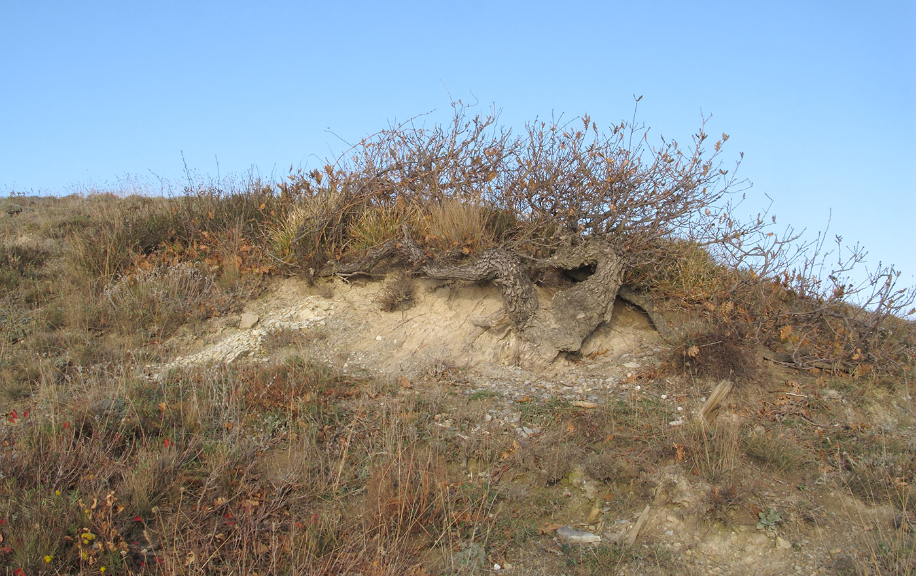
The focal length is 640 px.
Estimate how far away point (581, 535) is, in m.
4.26
